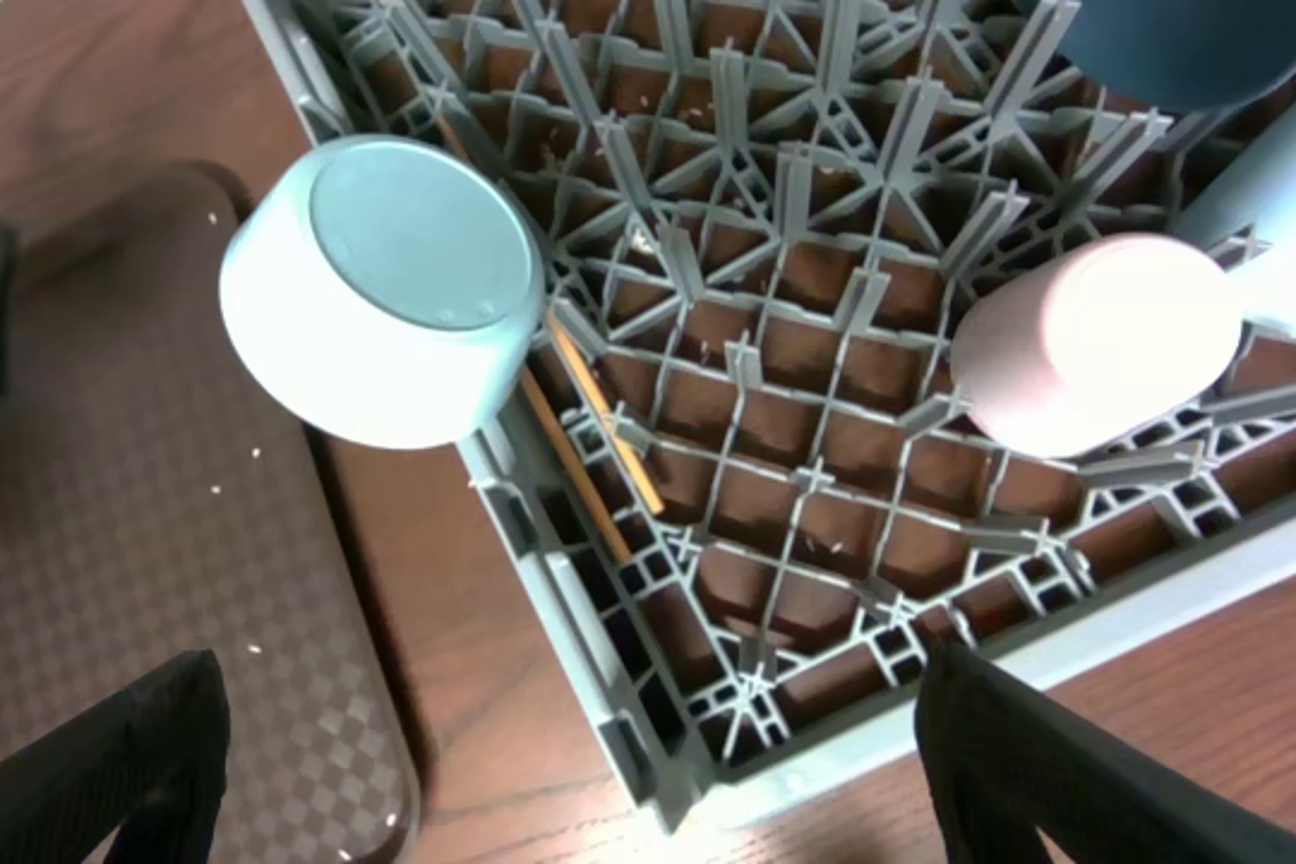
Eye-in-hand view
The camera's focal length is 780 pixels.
Is the pink cup at (1088, 337)'s width bigger than 140 mm?
no

which one closer to camera, the chopsticks or the pink cup at (1088, 337)? Use a full sentence.
Of the pink cup at (1088, 337) and the chopsticks, the one nearer the lens is the pink cup.

Camera-to-light-blue cup at (382, 286) range? Use a full sentence.
Relative to the camera, the light-blue cup at (382, 286) sits at a depth of 249 mm.

